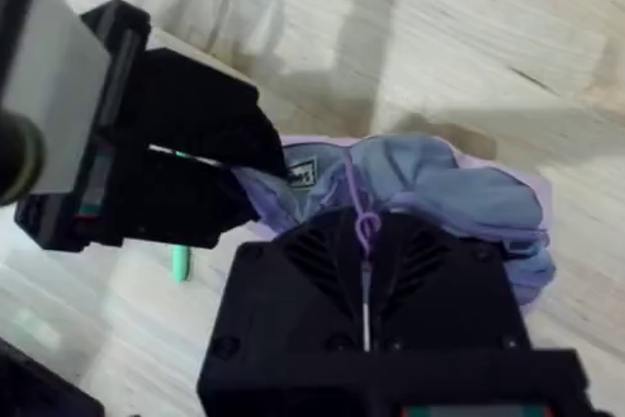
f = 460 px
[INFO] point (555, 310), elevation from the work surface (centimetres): 0.0
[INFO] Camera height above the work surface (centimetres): 32.7
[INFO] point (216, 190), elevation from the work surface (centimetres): 10.3
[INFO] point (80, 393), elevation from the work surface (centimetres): 0.0
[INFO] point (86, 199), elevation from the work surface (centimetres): 16.3
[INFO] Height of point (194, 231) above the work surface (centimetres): 11.6
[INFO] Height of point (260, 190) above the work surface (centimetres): 8.8
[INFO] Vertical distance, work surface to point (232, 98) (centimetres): 10.8
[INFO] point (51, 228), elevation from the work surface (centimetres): 17.0
